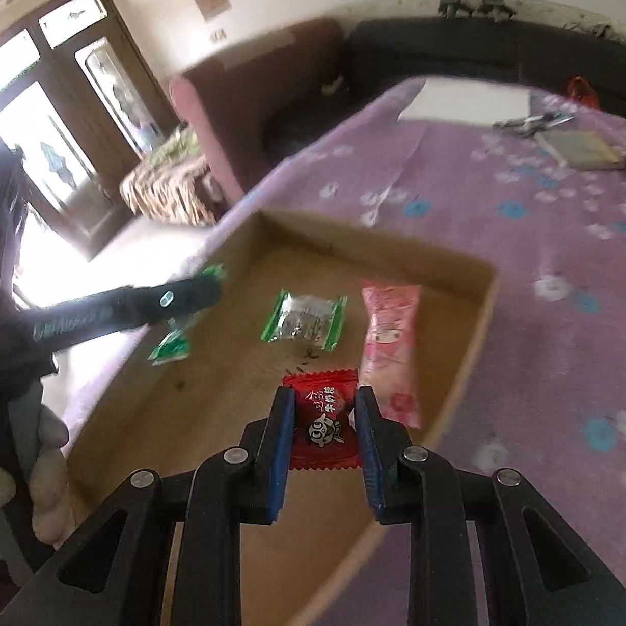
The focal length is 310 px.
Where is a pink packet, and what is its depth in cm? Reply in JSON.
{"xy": [390, 341], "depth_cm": 17.4}
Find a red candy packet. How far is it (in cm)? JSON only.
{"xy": [324, 422], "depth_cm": 11.1}
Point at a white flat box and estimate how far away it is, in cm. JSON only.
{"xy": [466, 99], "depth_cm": 36.6}
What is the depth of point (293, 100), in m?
1.185
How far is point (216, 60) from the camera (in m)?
0.860
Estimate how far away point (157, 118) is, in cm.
233.7
